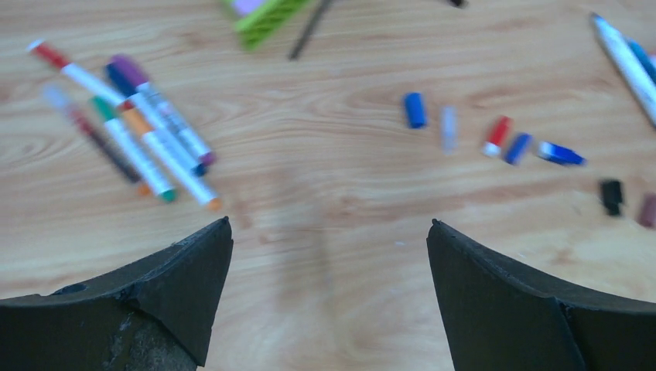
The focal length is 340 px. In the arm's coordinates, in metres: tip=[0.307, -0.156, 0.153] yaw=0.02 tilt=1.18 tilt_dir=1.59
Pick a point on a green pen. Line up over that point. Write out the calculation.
Green pen: pixel (162, 188)
Spot straight below the gripper: (326, 256)
Gap right in the image ≈ -0.140 m
Gap up in the image ≈ 0.052 m
Image right, in the arm's axes = (cos(yaw), sin(yaw)) = (cos(0.02), sin(0.02)) = (1.000, 0.020)
Image up, in the arm's axes = (-sin(yaw), cos(yaw)) = (-0.020, 1.000)
Move = gap right × image right + gap up × image up = -0.140 × (1.000, 0.020) + 0.052 × (-0.020, 1.000) = (-0.141, 0.049) m
Target = tip + move = (0.307, -0.156) + (-0.141, 0.049) = (0.166, -0.107) m
Distance to move = √((-0.141)² + 0.049²) = 0.149 m
Lined up already (within 0.02 m)? 0.149 ≥ 0.02, so no
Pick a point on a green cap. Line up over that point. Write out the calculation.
Green cap: pixel (105, 111)
Spot straight below the gripper: (326, 256)
Gap right in the image ≈ -0.204 m
Gap up in the image ≈ 0.124 m
Image right, in the arm's axes = (cos(yaw), sin(yaw)) = (cos(0.02), sin(0.02)) = (1.000, 0.020)
Image up, in the arm's axes = (-sin(yaw), cos(yaw)) = (-0.020, 1.000)
Move = gap right × image right + gap up × image up = -0.204 × (1.000, 0.020) + 0.124 × (-0.020, 1.000) = (-0.206, 0.120) m
Target = tip + move = (0.307, -0.156) + (-0.206, 0.120) = (0.101, -0.036) m
Distance to move = √((-0.206)² + 0.120²) = 0.238 m
Lined up already (within 0.02 m)? 0.238 ≥ 0.02, so no
